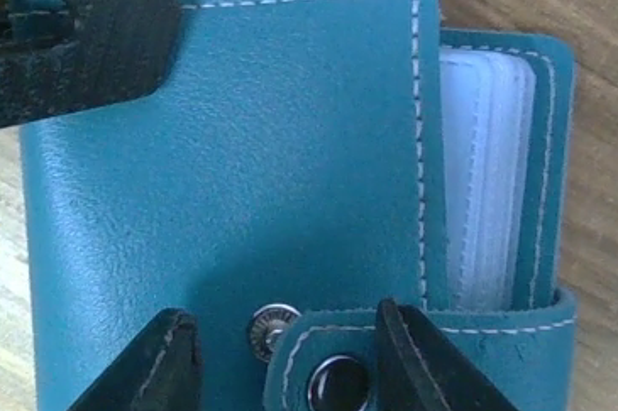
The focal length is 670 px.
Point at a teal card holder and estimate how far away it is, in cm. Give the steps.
Pixel: (276, 178)
Opposite edges: (29, 250), (557, 242)
Size in the image = sqrt((557 - 29)^2 + (250 - 242)^2) = 528 px
Physical size: about 8.1 cm
Distance from the camera = focal length * physical size / size in the image = 670 * 8.1 / 528 = 10.3 cm
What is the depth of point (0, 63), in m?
0.080
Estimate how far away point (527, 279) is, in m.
0.102
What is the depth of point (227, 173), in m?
0.097
